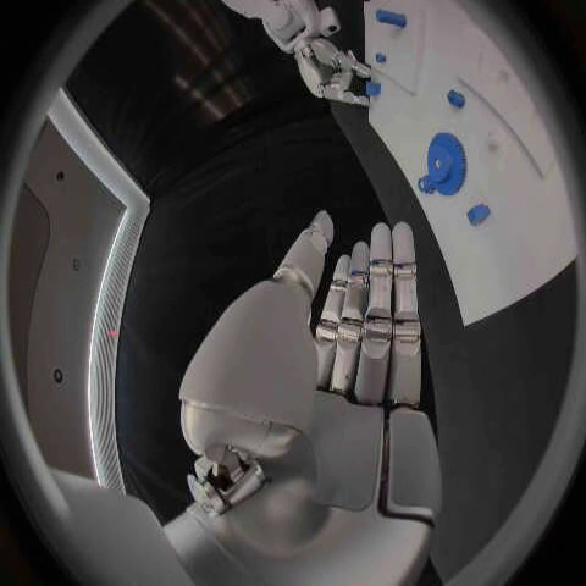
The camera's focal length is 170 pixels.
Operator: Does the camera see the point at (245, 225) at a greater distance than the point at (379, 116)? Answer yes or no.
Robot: yes
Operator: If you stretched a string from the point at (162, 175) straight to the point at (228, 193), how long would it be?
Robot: Straight line: 91.3 centimetres.
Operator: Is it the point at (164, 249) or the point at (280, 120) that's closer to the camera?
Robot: The point at (164, 249) is nearer the lens.
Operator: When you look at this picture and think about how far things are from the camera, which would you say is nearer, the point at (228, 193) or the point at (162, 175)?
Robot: Closer: the point at (228, 193)
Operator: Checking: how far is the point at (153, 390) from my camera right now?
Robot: About 59.7 centimetres.
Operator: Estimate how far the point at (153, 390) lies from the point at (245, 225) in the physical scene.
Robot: Straight line: 80.4 centimetres.
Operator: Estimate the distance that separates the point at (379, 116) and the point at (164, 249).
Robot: I'd say 115.2 centimetres.
